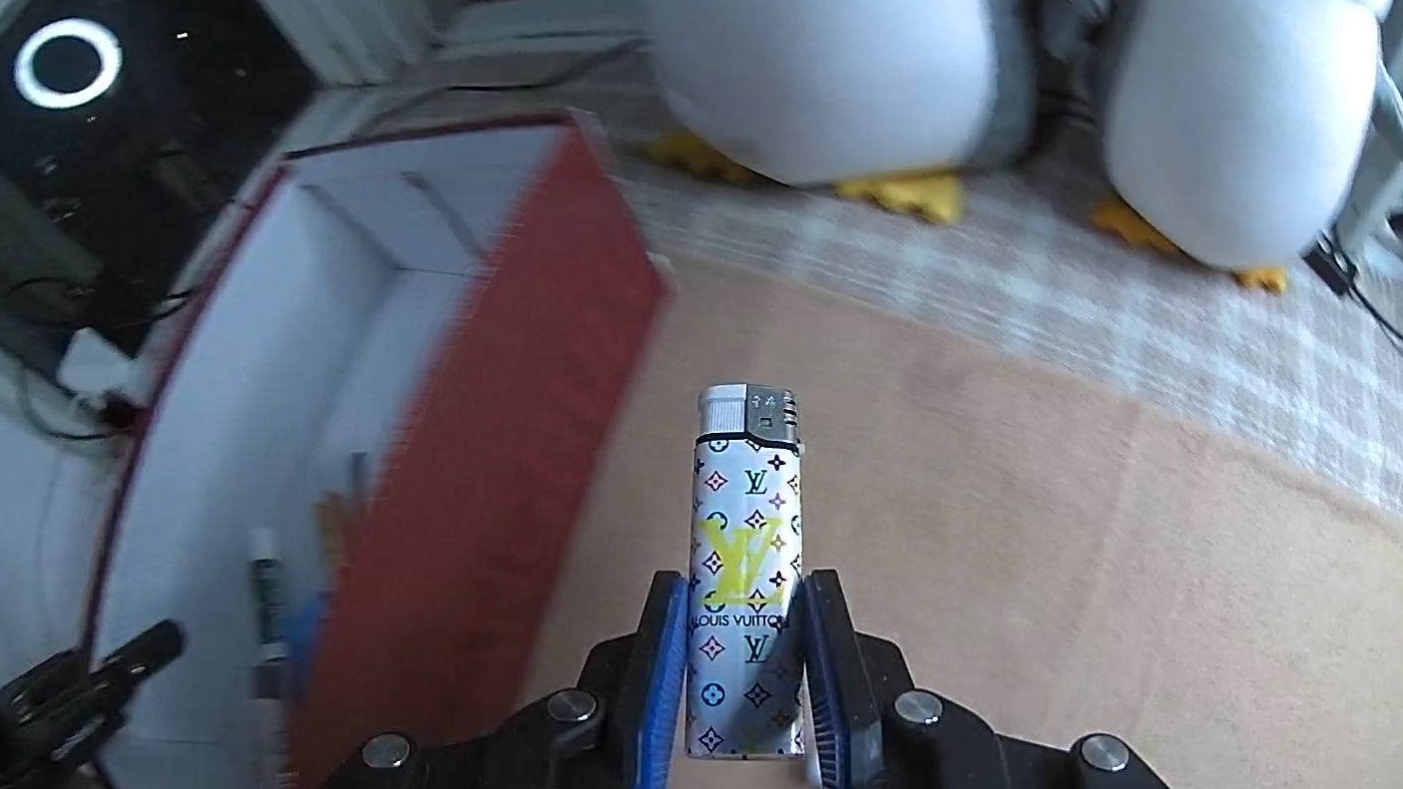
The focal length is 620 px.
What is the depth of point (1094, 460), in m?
0.196
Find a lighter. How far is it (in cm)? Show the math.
Location: (742, 694)
Endpoints: (690, 571), (801, 571)
Size in pixels = 801 - 690 = 111 px
Physical size ~ 2.1 cm
Depth = focal length * physical size / size in pixels = 620 * 2.1 / 111 = 11.7 cm
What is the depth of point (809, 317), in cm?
24.0
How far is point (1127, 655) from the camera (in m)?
0.168
